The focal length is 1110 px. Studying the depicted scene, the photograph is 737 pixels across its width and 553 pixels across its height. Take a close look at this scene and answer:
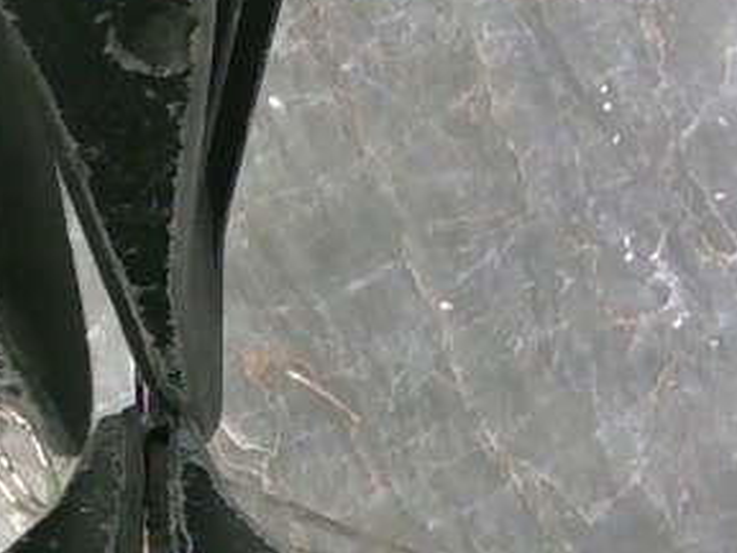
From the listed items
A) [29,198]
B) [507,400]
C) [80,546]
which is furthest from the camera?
[507,400]

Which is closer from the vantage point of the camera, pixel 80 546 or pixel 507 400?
pixel 80 546

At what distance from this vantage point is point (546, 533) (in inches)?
17.24

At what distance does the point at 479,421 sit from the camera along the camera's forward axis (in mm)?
441

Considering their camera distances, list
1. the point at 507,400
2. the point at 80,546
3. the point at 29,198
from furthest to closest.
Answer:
1. the point at 507,400
2. the point at 29,198
3. the point at 80,546

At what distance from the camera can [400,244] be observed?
0.45 metres

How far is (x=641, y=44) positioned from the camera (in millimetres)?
471

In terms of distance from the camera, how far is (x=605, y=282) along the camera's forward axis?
0.46 meters

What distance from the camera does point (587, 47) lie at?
0.47 m

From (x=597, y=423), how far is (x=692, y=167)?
108 millimetres

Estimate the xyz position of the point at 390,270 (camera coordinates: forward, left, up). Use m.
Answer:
(0.445, -0.007, 0.002)

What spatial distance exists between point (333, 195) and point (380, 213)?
0.02 m

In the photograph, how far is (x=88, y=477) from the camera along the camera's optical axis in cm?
11.4

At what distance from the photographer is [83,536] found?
0.315 ft

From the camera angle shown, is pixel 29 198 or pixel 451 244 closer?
pixel 29 198

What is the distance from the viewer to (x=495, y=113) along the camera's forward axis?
0.46m

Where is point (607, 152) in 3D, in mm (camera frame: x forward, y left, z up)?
(463, -91, 48)

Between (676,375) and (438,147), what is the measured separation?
12.7cm

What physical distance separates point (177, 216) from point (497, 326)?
1.117 ft

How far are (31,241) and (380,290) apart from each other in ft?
1.01

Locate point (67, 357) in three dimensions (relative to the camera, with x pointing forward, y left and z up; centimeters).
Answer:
(14.9, 4.2, -1.1)
